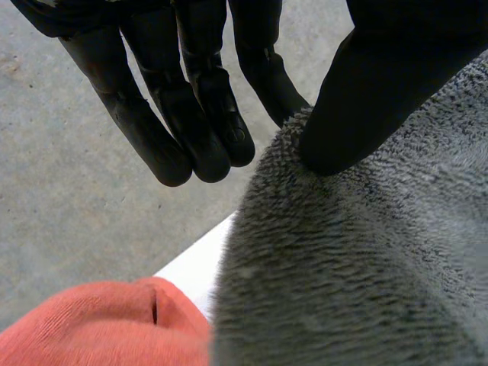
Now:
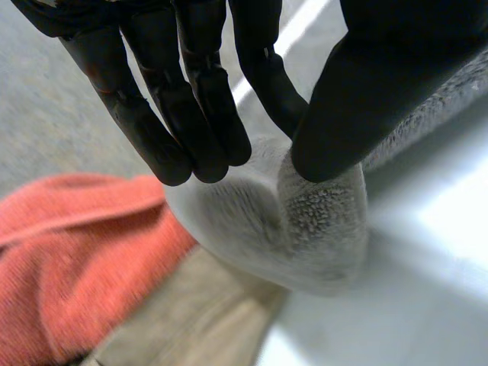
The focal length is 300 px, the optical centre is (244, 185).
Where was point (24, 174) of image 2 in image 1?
[51, 222]
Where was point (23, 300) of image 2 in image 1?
out of view
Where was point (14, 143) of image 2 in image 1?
[51, 192]
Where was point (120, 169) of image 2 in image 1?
[144, 234]
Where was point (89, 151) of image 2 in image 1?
[119, 211]
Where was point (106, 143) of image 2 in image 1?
[137, 207]
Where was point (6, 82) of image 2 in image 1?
[62, 135]
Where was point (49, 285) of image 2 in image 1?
out of view
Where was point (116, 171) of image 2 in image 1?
[139, 235]
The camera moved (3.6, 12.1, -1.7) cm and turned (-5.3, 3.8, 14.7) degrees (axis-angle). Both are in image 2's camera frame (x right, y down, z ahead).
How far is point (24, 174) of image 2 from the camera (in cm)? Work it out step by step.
In image 1: (51, 222)
Lens distortion: small
With the camera's turn undone = (51, 222) rotated by (5.3, -3.8, -14.7) degrees = (38, 247)
Parallax in y = 247 - 174 = 73 px
Pixels from centre = 247 - 185 = 62 px
Depth = (focal length · move down - pixels from centre · move ahead) / parallax = (300 · 12.1 - 62 · (-1.7)) / 73 = (3630 - (-105.4)) / 73 = 3735.4 / 73 = 51.2 cm
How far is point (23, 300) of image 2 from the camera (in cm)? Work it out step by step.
In image 1: out of view, so can't triangulate
Depth ≈ 18.2 cm
